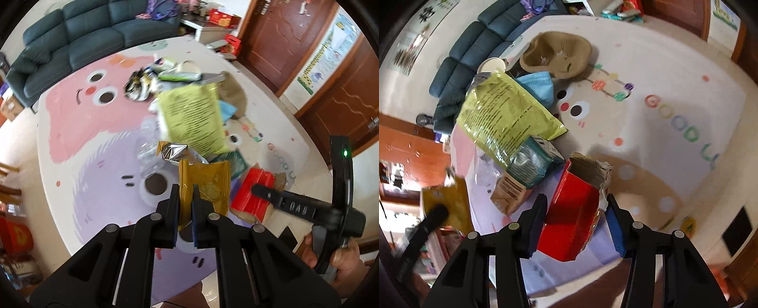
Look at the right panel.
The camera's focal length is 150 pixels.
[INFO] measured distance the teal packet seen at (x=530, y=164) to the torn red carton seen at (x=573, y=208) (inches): 4
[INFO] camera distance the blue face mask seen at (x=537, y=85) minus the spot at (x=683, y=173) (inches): 2
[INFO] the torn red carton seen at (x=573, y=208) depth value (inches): 4
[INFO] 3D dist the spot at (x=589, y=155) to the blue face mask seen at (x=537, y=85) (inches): 5
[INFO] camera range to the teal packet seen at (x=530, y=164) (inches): 7
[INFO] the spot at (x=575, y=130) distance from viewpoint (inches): 9
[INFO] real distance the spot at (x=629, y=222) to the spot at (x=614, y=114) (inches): 7
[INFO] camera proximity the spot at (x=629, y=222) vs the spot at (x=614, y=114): spot at (x=629, y=222)
